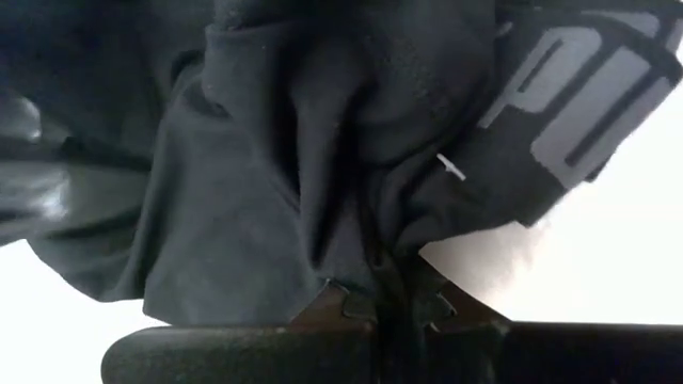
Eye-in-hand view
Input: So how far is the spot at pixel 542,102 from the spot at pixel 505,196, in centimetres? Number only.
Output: 2.7
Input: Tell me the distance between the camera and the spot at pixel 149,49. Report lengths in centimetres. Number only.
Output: 14.6
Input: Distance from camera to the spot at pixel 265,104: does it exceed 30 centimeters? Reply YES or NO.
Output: NO
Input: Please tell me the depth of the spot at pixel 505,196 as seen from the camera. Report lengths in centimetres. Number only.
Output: 9.8
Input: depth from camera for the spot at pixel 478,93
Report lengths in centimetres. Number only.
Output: 9.8
